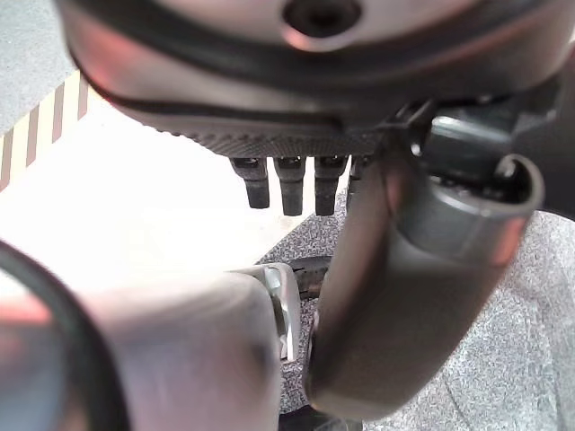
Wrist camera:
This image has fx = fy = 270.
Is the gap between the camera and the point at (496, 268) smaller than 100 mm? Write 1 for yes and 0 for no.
1

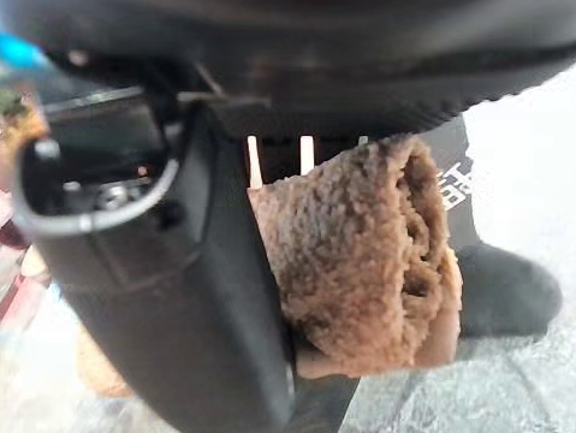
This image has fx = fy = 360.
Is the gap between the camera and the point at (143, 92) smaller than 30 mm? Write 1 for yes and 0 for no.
0

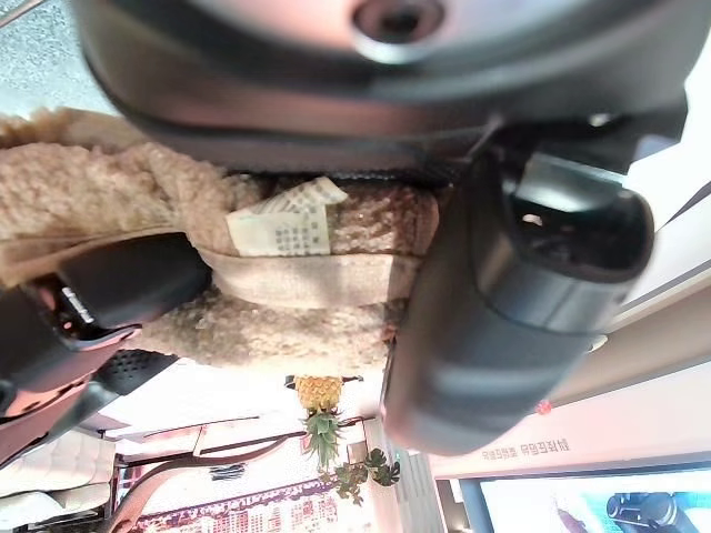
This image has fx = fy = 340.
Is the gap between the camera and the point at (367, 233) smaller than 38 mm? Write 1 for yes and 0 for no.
0

